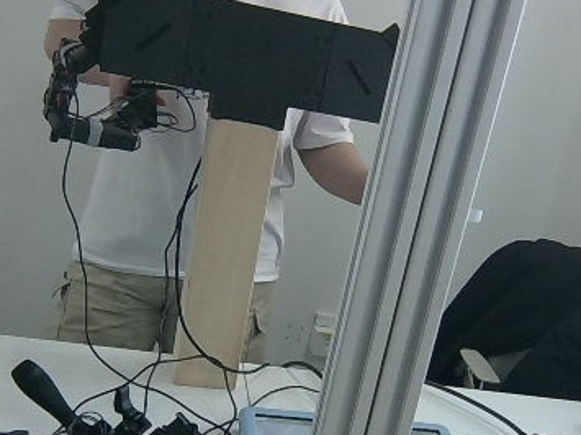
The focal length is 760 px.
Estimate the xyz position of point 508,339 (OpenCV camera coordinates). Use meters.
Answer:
(0.545, 0.305, 1.882)

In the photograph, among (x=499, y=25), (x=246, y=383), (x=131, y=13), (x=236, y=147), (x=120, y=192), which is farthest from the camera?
(x=120, y=192)

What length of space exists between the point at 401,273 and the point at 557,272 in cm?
153.4

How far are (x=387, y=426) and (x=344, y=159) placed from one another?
101.9 cm

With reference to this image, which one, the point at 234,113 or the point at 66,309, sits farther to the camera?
the point at 66,309

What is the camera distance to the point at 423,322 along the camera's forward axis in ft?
1.558

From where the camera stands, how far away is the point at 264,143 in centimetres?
104.7

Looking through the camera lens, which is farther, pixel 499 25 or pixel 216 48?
pixel 216 48

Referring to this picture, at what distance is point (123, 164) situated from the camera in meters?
1.405

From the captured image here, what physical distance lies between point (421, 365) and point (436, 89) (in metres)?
0.172

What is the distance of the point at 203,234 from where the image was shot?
42.02 inches

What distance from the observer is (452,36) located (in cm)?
43.7

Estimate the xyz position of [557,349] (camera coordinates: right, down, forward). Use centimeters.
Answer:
(58.6, 28.9, 164.6)

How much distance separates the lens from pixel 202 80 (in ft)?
3.309

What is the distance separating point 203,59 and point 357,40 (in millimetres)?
202

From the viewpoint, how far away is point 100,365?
3.702 feet

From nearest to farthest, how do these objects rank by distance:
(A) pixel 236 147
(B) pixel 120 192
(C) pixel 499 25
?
(C) pixel 499 25, (A) pixel 236 147, (B) pixel 120 192

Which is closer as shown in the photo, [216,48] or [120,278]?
[216,48]

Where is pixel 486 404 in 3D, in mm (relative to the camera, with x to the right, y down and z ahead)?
(328, 312, 1244)

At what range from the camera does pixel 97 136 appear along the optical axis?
1.153 metres

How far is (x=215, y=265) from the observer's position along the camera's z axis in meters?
1.080

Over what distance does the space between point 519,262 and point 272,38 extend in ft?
3.766

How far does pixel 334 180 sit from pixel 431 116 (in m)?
1.042
